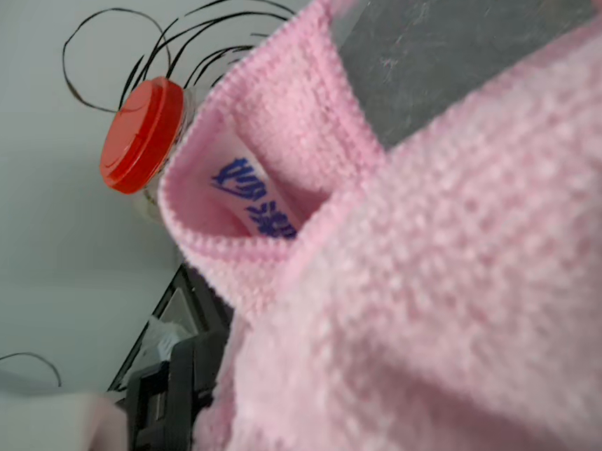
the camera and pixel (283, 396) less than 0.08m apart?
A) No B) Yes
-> B
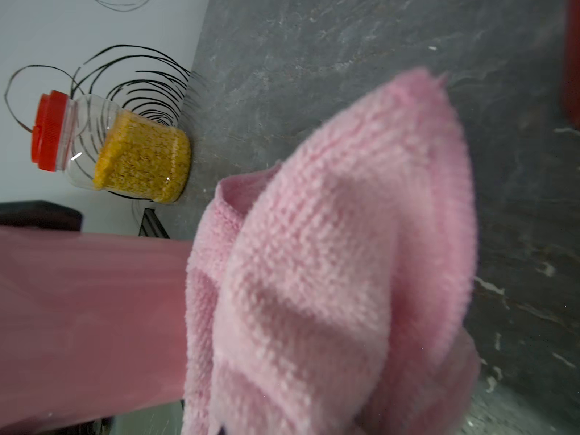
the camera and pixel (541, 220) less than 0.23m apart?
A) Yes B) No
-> A
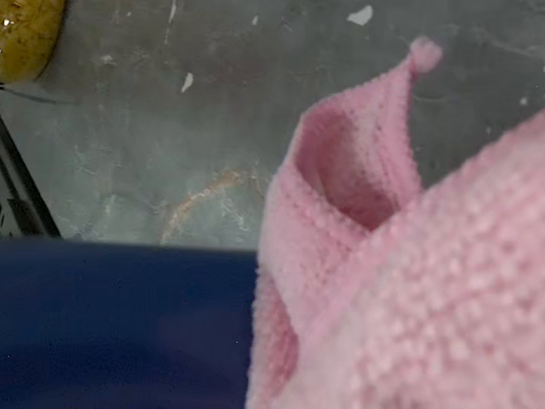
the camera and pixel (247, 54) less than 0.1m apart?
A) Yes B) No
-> B
